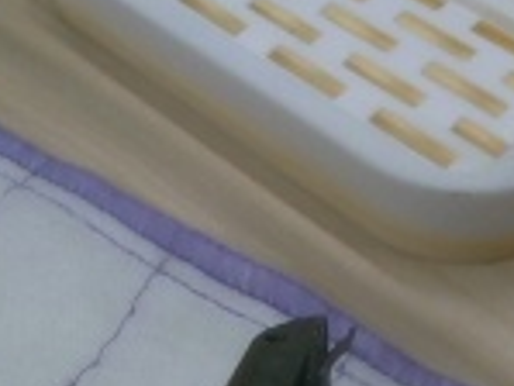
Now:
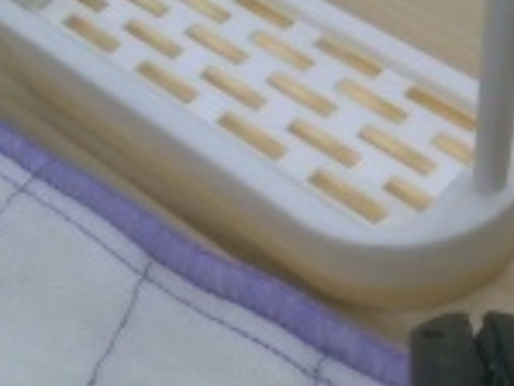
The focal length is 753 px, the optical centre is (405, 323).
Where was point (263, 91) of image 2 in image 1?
[317, 23]
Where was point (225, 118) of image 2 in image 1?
[277, 53]
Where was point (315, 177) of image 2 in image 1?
[377, 117]
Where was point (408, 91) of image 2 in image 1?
[475, 25]
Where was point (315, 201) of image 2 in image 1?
[378, 143]
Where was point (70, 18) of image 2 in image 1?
out of view
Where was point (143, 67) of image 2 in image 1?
out of view
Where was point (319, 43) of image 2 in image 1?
out of view
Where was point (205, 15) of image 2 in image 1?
out of view
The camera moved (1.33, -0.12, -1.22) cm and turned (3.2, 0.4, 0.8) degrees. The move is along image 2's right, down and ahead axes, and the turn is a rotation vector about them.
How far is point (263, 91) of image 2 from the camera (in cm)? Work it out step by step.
Same point in image 1: (317, 23)
Lens distortion: small
With the camera's turn undone = (317, 23) rotated by (-3.2, -0.4, -0.8) degrees = (310, 72)
Parallax in x = 310 − 263 = 47 px
Pixels from centre = 310 − 405 = -95 px
Depth = (focal length × move right − pixels from centre × move ahead) ÷ parallax = (753 × 1.33 − (-95) × (-1.22)) ÷ 47 = (1001.49 − 115.9) ÷ 47 = 885.59 ÷ 47 = 18.8 cm
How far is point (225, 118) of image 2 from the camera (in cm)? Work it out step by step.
Same point in image 1: (277, 53)
Lens distortion: small
With the camera's turn undone = (277, 53) rotated by (-3.2, -0.4, -0.8) degrees = (271, 101)
Parallax in x = 271 − 225 = 46 px
Pixels from centre = 271 − 405 = -134 px
Depth = (focal length × move right − pixels from centre × move ahead) ÷ parallax = (753 × 1.33 − (-134) × (-1.22)) ÷ 46 = (1001.49 − 163.48) ÷ 46 = 838.01 ÷ 46 = 18.2 cm
